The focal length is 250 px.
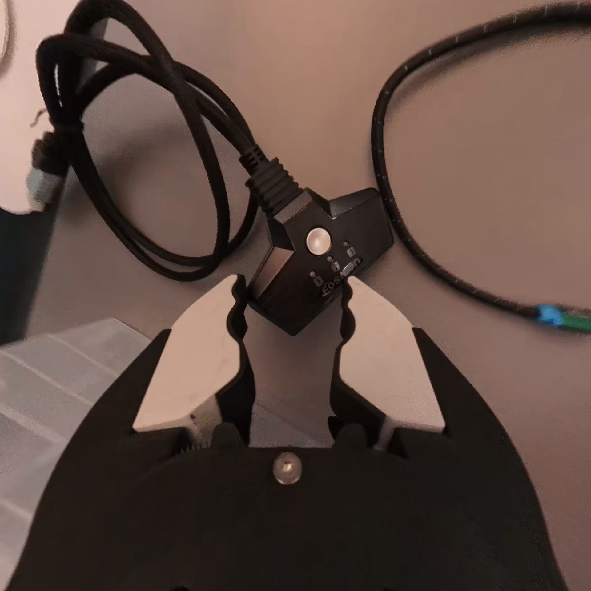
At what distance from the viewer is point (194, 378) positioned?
7.3 centimetres

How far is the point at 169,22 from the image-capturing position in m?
0.15

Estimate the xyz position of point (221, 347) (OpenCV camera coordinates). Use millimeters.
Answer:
(-25, 17, 83)

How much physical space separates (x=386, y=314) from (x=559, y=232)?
0.15 m

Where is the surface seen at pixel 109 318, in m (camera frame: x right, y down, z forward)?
(-0.163, 0.020, 0.217)

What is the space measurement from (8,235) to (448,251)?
1.139ft

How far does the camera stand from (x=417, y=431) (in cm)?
6.0

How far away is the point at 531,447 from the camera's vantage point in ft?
0.63

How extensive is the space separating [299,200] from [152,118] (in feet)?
0.42

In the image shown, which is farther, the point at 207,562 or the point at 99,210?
the point at 99,210

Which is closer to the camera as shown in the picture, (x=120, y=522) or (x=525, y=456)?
(x=120, y=522)

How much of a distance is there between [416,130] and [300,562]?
0.19 meters

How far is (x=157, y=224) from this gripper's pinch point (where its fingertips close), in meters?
0.12

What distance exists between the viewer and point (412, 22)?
137 millimetres

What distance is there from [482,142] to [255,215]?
5.67 inches

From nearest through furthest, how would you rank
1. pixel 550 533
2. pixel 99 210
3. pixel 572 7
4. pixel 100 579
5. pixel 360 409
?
pixel 100 579, pixel 360 409, pixel 572 7, pixel 99 210, pixel 550 533

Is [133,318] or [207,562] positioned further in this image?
[133,318]

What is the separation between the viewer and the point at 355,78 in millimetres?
147

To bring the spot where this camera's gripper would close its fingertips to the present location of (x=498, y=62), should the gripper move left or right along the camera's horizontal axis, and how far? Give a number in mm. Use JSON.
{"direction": "right", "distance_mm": 112}

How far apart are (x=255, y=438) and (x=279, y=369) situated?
5.9 centimetres

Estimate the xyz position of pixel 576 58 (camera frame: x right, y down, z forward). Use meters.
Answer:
(0.149, -0.125, 0.131)

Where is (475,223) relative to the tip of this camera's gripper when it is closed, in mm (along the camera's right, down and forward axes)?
(116, -37, 15)

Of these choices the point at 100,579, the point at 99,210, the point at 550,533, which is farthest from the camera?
the point at 550,533

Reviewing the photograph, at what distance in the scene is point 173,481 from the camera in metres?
0.05

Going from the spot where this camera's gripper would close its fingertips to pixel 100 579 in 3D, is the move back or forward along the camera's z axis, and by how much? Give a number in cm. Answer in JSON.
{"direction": "back", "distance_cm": 10.6}

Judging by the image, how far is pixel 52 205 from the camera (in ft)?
0.64

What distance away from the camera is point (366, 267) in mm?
149
